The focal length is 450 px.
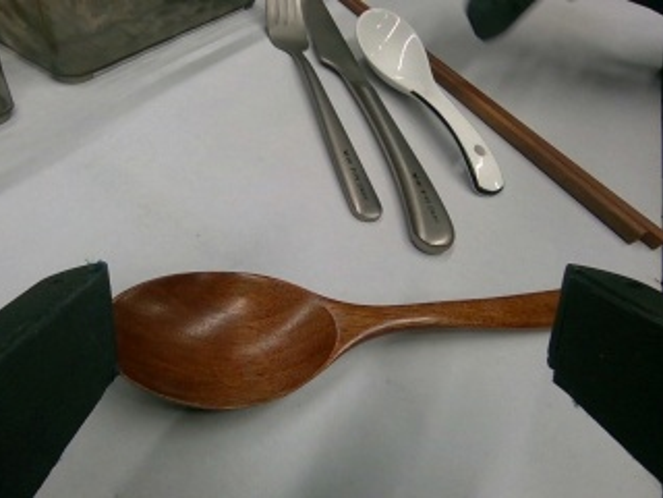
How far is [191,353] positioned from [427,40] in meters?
0.279

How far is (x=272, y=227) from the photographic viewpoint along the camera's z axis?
17.0 centimetres

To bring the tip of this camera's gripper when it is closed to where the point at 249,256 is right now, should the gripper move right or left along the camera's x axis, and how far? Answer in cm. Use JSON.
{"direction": "left", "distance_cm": 2.9}

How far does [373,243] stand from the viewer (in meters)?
0.177

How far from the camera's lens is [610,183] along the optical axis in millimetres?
248

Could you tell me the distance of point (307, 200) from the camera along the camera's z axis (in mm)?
184

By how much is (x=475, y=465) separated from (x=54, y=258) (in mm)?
143

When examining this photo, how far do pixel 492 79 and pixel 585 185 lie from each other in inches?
4.05

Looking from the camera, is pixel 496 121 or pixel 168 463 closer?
pixel 168 463

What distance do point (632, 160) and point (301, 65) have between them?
0.195 meters

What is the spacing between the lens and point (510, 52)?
12.97 inches

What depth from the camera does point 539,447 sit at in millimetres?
140

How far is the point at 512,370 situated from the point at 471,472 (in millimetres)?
40

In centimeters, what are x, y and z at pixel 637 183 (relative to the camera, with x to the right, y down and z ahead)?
(16.3, -3.5, 25.4)

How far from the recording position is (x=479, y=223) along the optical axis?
20.0 cm

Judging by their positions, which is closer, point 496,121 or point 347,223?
point 347,223

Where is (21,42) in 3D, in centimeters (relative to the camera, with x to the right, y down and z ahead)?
(-13.9, -9.3, 18.9)

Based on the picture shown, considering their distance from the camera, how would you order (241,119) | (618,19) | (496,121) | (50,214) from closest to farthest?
(50,214) → (241,119) → (496,121) → (618,19)

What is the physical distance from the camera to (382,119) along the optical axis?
22.6 cm

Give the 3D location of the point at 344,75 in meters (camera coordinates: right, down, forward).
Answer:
(0.007, -0.094, 0.246)

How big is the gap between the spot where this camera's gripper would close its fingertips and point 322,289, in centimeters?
4.4

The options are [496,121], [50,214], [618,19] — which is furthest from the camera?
[618,19]

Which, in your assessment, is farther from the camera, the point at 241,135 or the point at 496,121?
the point at 496,121

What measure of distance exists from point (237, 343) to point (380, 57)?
194 millimetres

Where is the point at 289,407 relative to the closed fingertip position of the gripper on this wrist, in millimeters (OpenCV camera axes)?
(-12, 38, 14)

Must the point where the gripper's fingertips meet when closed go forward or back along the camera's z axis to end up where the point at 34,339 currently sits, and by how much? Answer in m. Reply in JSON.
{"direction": "back", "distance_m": 0.054}

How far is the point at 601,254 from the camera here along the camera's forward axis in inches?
8.16
